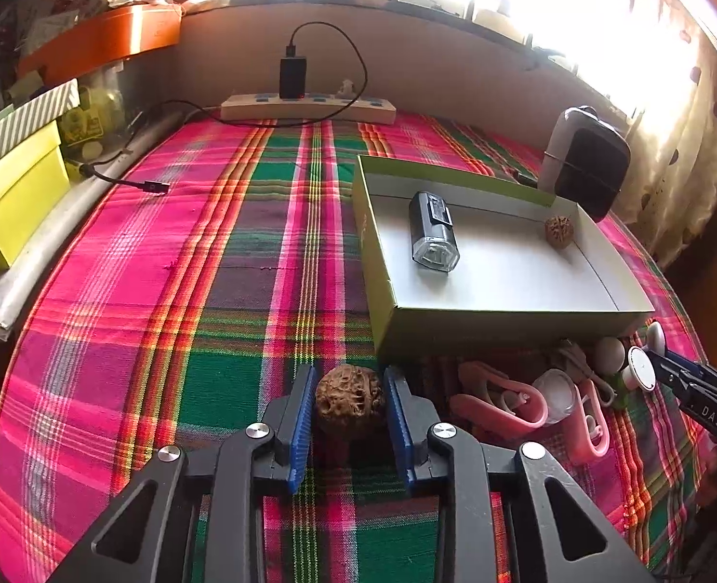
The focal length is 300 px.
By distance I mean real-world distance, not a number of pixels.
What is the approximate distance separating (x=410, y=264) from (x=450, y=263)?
2.5cm

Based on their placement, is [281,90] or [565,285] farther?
[281,90]

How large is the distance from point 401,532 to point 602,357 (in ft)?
0.541

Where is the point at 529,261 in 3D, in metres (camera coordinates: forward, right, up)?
(0.213, 0.140, 0.025)

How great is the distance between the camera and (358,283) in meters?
0.170

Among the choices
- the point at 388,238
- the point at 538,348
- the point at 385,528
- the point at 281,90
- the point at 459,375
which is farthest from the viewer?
the point at 281,90

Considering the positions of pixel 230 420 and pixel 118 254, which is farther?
pixel 118 254

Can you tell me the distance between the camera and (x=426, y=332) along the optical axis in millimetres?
128

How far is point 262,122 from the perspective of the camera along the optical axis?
1.141 ft

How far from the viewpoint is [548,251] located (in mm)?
229

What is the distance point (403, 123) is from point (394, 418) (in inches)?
17.56

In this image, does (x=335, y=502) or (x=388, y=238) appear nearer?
(x=335, y=502)

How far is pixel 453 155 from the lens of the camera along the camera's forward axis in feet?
1.135

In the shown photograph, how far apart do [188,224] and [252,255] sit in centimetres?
6.5

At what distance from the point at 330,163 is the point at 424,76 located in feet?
1.129

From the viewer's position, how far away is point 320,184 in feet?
0.779

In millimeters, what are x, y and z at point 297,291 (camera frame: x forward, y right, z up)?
(160, -34, 0)

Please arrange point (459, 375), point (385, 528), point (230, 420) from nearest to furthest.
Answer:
1. point (385, 528)
2. point (230, 420)
3. point (459, 375)

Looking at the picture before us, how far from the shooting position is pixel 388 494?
9.9 cm

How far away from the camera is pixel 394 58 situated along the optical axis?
40.1cm

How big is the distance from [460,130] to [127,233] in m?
0.523

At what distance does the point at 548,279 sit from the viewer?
0.665ft

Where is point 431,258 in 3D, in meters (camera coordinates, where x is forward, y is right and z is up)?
(0.176, 0.045, 0.020)
